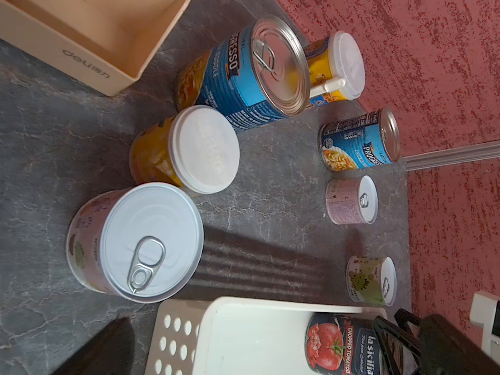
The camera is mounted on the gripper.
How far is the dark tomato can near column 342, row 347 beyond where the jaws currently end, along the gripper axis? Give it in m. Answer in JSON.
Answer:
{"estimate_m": 0.175}
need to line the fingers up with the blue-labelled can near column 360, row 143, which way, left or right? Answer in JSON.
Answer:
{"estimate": "right"}
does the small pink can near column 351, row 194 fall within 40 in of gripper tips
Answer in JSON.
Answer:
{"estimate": true}
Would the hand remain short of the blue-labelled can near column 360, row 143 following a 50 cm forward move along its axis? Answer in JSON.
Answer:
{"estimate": false}
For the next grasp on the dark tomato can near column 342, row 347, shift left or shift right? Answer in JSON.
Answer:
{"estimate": "right"}
